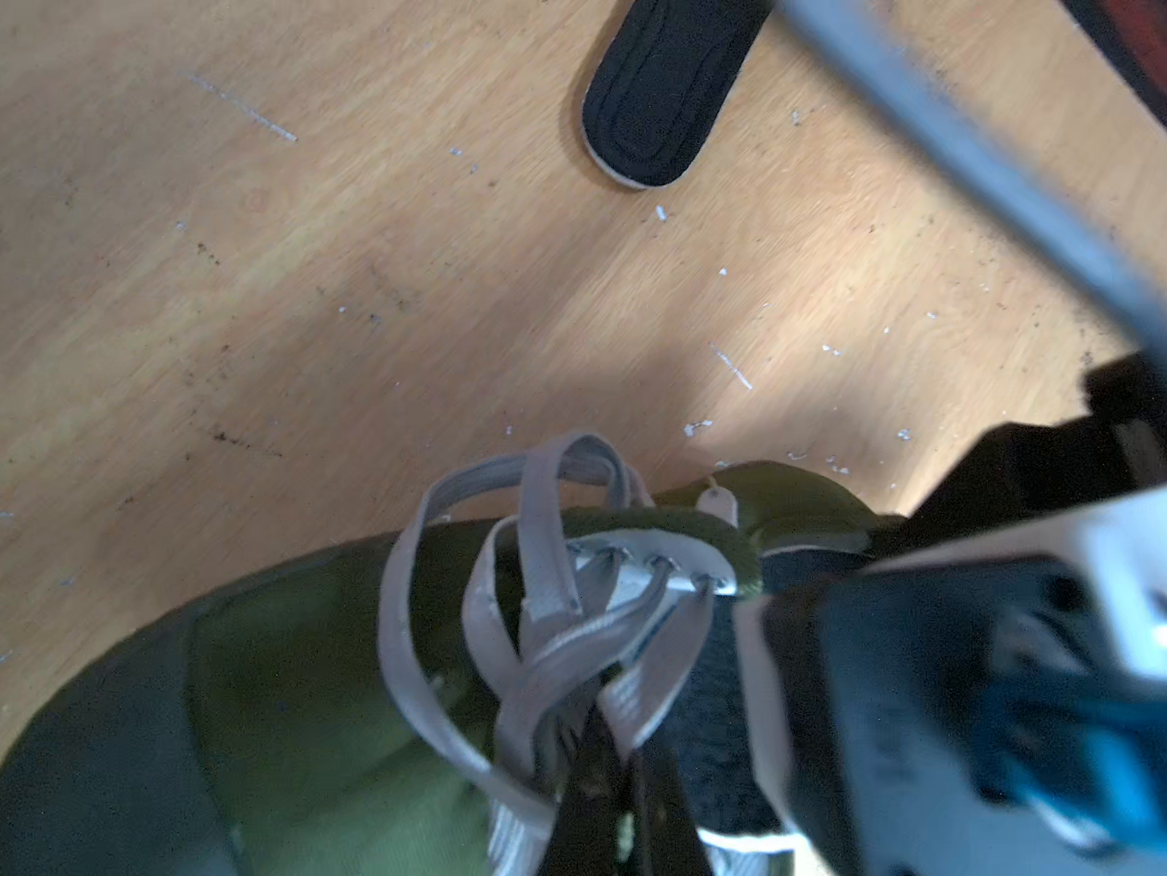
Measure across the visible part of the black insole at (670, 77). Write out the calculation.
Actual span ~ 6.7 cm
Opposite edges: (610, 47), (722, 103)
Span in the image = sqrt((722 - 610)**2 + (103 - 47)**2) = 125 px
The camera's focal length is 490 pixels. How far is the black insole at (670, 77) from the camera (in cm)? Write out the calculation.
Distance = focal length * actual span / span in the image = 490 * 6.7 / 125 = 26.3 cm
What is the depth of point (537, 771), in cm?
9.0
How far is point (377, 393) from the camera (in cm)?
22.1
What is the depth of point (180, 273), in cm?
20.7
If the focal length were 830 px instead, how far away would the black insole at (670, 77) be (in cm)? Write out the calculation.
Distance = focal length * actual span / span in the image = 830 * 6.7 / 125 = 44.5 cm
